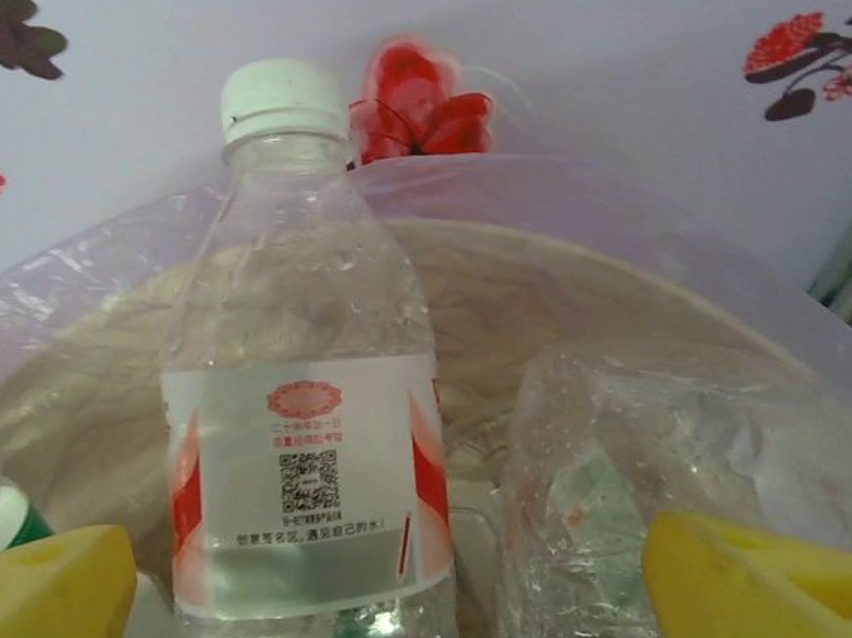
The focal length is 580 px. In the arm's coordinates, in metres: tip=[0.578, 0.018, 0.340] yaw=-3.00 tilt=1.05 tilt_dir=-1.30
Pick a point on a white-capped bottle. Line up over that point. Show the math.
White-capped bottle: pixel (299, 408)
Going straight down, the gripper lands at: (424, 586)
Gap right in the image ≈ -0.019 m
Gap up in the image ≈ 0.030 m
Image right, in the arm's axes = (cos(yaw), sin(yaw)) = (cos(-3.00), sin(-3.00)) = (-0.990, -0.141)
Image up, in the arm's axes = (-sin(yaw), cos(yaw)) = (0.141, -0.990)
Move = gap right × image right + gap up × image up = -0.019 × (-0.990, -0.141) + 0.030 × (0.141, -0.990) = (0.023, -0.027) m
Target = tip + move = (0.578, 0.018) + (0.023, -0.027) = (0.601, -0.009) m
Distance to move = √(0.023² + (-0.027)²) = 0.035 m
Lined up to begin with (within 0.02 m)? 0.035 ≥ 0.02, so no
